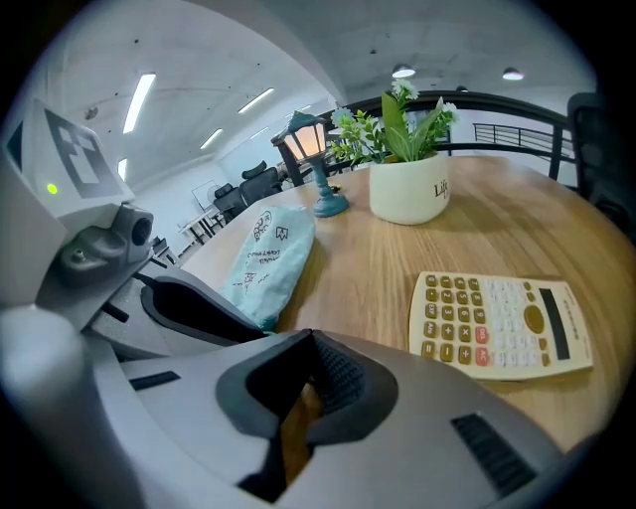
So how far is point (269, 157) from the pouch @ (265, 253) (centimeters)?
~503.8 centimetres.
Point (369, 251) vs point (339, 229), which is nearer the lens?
Point (369, 251).
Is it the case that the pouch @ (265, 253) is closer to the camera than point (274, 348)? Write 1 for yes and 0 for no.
0
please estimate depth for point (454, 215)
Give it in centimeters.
~15.5 centimetres.
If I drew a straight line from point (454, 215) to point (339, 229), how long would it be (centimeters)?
~16.5 centimetres.
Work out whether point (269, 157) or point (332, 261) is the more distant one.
Point (269, 157).
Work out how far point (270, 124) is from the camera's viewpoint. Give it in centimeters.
~342.2 centimetres.
